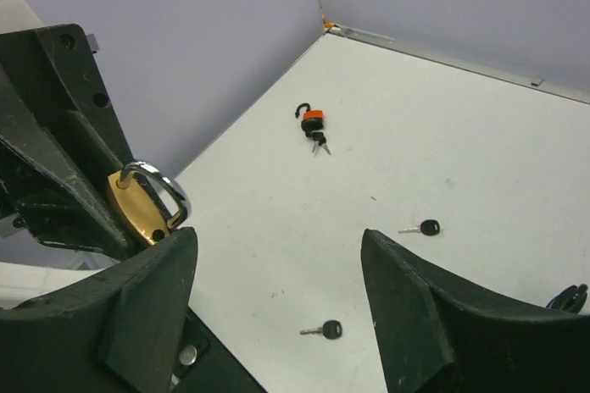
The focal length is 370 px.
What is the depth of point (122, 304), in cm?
8.0
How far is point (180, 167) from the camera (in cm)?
86.6
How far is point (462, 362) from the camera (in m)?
0.065
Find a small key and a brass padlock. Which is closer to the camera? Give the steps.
Small key: at (331, 329), depth: about 53.7 cm
Brass padlock: at (139, 211), depth: about 15.3 cm
Comparison: 15.3 < 53.7
Answer: brass padlock
